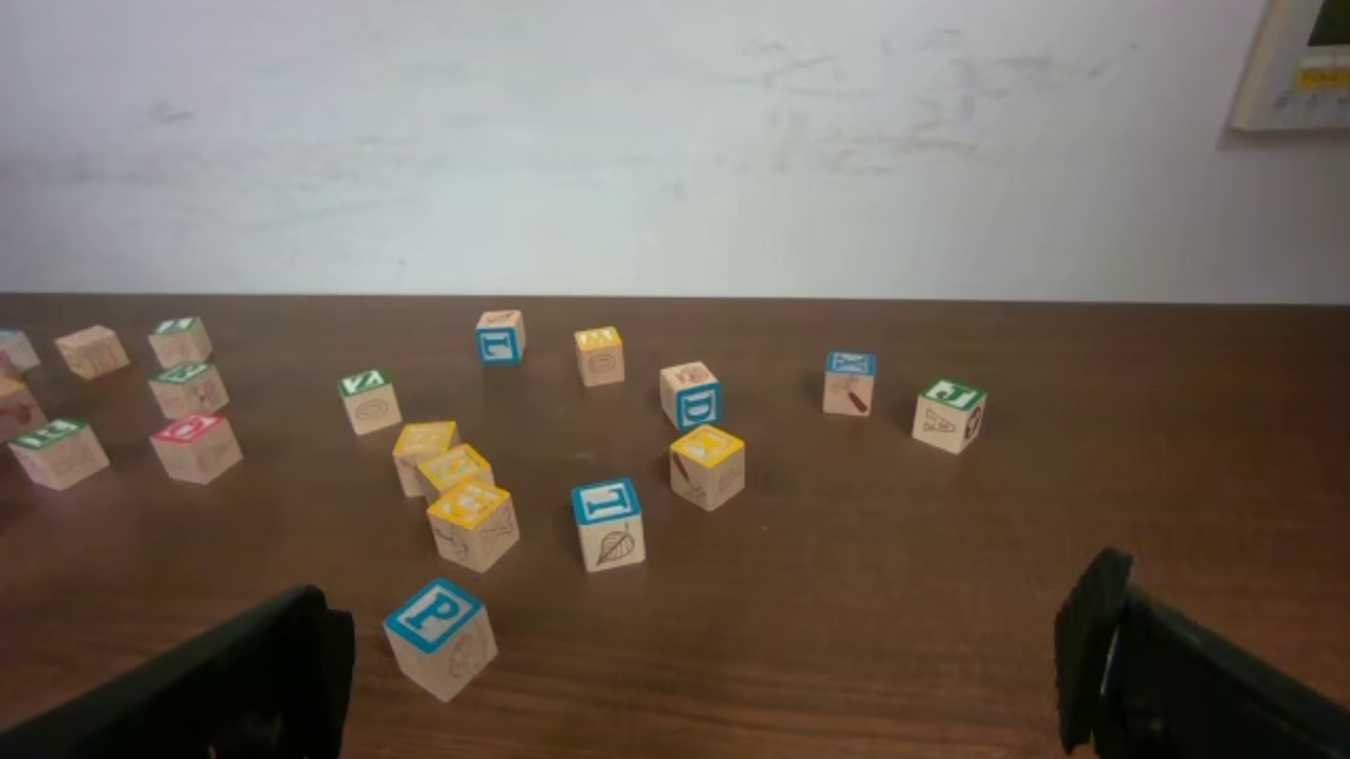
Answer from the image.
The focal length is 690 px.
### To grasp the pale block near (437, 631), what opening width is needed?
About 4.2 cm.

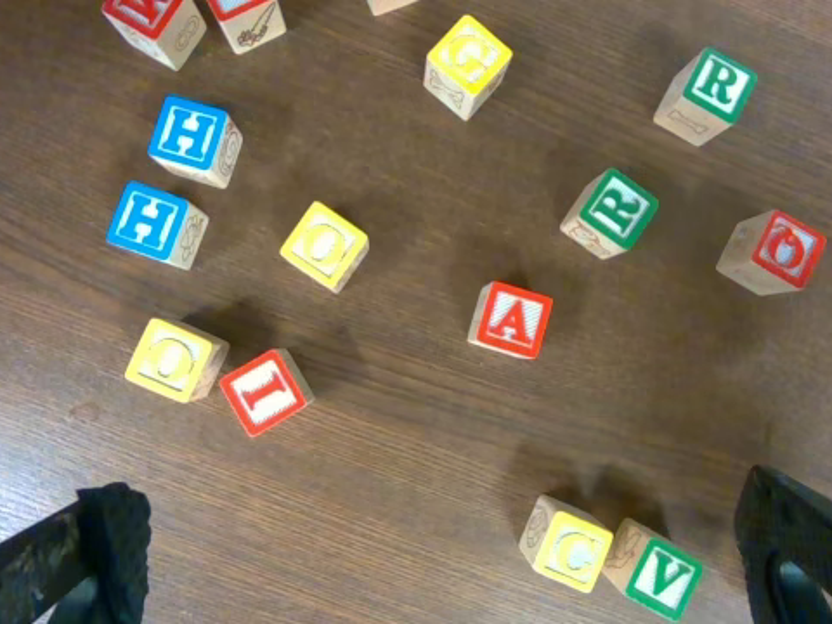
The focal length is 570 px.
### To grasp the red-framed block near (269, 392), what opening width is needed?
About 3.3 cm.

